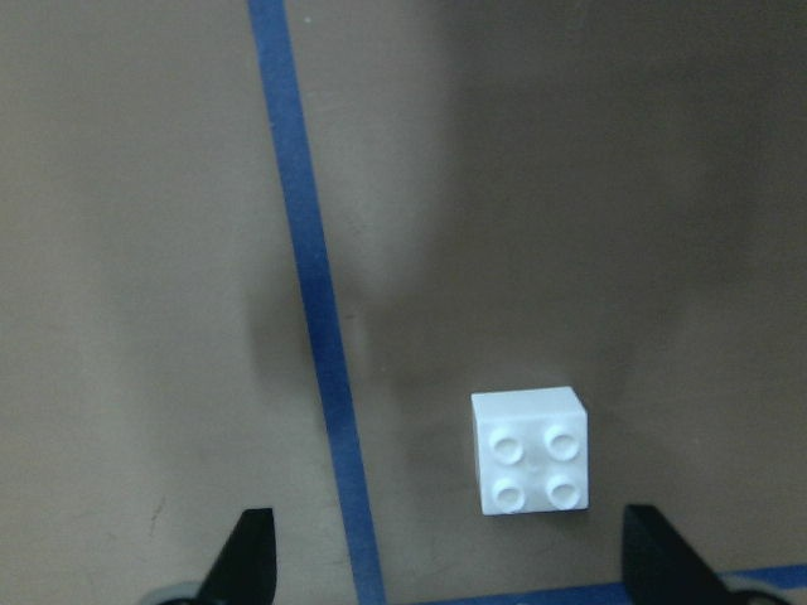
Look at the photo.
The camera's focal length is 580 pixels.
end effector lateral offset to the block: 2 centimetres right
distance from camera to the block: 17 centimetres
